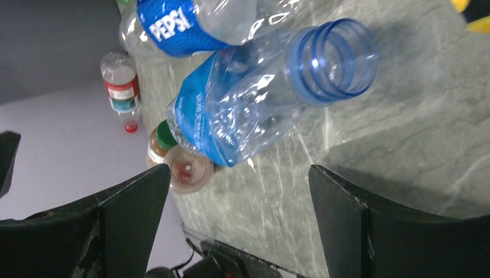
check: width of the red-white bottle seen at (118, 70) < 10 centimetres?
yes
